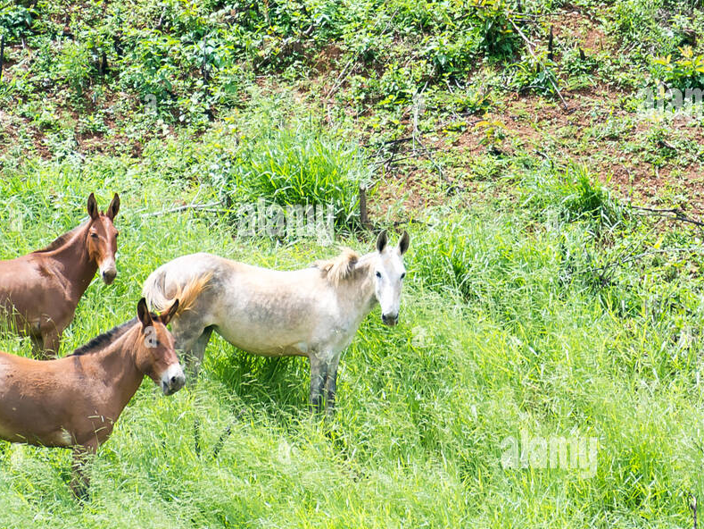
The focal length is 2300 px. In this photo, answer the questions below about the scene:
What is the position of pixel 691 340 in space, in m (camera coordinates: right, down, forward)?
(2.53, 0.56, 17.28)

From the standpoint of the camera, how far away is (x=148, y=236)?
18.5m

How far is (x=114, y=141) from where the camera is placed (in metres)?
22.2

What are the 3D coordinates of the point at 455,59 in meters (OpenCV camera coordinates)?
(1.06, -2.10, 23.57)

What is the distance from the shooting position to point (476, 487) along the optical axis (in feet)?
46.8

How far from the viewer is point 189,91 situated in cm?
2332

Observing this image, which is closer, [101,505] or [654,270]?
[101,505]

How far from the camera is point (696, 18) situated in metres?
24.0

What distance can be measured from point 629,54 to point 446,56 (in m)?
1.86

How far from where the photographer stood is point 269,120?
856 inches

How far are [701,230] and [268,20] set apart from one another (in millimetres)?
6569

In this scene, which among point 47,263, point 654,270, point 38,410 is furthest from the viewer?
point 654,270

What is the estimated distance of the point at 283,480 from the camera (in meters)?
13.8

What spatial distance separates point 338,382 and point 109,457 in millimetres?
2512

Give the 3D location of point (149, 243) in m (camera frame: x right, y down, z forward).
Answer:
(-1.61, -0.17, 18.30)

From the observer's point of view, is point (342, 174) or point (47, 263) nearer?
point (47, 263)

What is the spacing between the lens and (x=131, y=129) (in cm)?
2246

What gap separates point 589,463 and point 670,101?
877cm

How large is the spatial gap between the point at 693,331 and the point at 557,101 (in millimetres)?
5411

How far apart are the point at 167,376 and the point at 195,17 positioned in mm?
12184

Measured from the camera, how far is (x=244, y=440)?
47.2 feet

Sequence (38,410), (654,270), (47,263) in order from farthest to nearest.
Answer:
(654,270) > (47,263) > (38,410)

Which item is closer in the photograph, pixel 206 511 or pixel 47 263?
pixel 206 511
